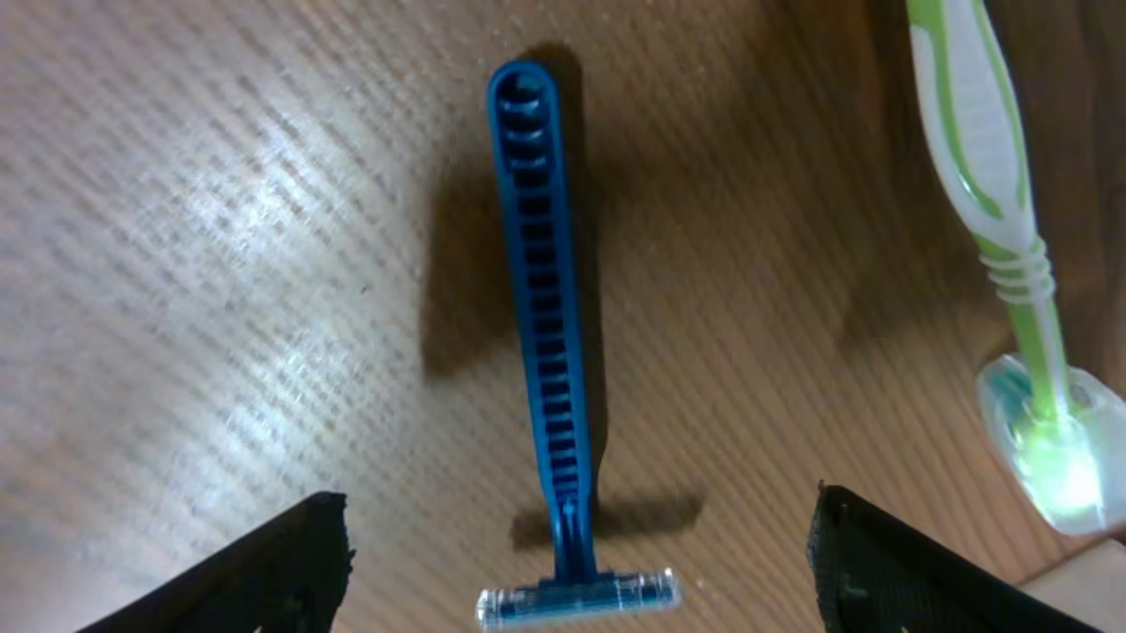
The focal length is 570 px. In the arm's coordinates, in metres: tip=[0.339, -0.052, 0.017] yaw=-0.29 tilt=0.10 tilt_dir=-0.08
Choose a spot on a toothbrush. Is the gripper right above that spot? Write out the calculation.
Toothbrush: pixel (1052, 414)
Where the gripper would land: (551, 444)
Gap right in the picture: about 0.094 m
Gap up in the picture: about 0.010 m
Picture right, in the arm's axes = (cos(yaw), sin(yaw)) = (cos(-0.29), sin(-0.29)) = (0.958, -0.286)
Picture up, in the arm's axes = (-sin(yaw), cos(yaw)) = (0.286, 0.958)
Move = gap right * picture right + gap up * picture up = 0.094 * (0.958, -0.286) + 0.010 * (0.286, 0.958) = (0.093, -0.017) m
New position = tip + move = (0.339, -0.052) + (0.093, -0.017) = (0.432, -0.069) m
Length of the move = sqrt(0.093^2 + (-0.017)^2) = 0.095 m
Lined up (within 0.02 m)? 0.095 >= 0.02, so no
